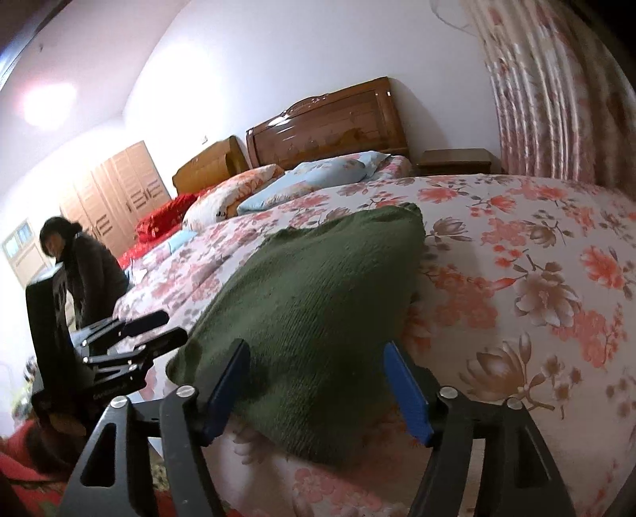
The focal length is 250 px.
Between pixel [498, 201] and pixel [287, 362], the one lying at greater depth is pixel [498, 201].
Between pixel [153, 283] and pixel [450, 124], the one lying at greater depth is pixel [450, 124].
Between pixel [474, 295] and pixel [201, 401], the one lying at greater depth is pixel [474, 295].
